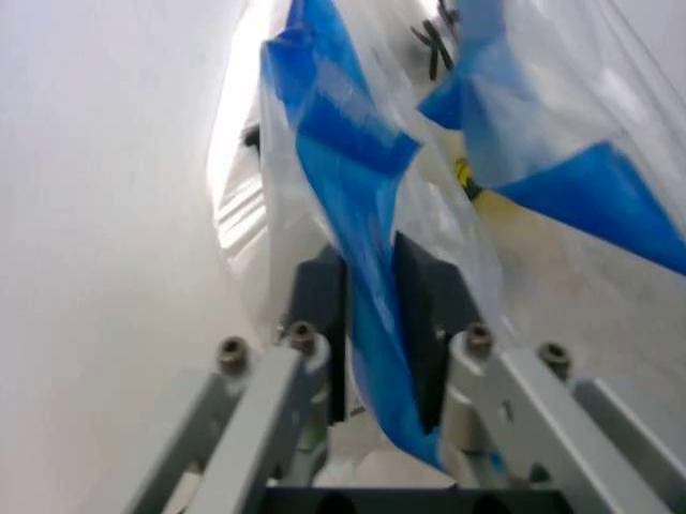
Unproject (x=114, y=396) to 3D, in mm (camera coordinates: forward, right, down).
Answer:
(303, -200, 91)

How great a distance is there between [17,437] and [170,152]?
23.4 cm

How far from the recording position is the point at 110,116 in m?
0.242

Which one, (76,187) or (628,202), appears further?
(76,187)

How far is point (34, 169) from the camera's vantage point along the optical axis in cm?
24.1

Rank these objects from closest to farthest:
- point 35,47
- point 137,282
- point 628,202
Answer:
point 628,202 < point 35,47 < point 137,282

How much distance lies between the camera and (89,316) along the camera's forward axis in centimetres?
27.8

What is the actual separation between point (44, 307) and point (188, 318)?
0.347 feet

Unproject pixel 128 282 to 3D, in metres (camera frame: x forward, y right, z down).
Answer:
(0.277, -0.172, 0.014)

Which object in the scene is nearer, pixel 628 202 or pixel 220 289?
pixel 628 202

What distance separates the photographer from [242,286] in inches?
10.69

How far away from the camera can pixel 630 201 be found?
0.103 meters

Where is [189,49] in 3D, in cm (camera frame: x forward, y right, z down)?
(24.1, -10.6, -11.0)

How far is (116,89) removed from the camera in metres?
0.238

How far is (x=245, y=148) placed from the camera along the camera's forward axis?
24.8 cm

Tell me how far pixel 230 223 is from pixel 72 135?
11.7 cm

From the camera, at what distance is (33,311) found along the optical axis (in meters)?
0.268

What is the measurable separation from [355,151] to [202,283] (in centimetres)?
20.8

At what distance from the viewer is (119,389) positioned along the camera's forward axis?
0.302m

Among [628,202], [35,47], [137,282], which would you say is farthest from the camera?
[137,282]

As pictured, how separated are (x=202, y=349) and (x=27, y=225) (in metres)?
0.144

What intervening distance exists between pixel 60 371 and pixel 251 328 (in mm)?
158

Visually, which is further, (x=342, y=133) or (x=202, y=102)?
(x=202, y=102)
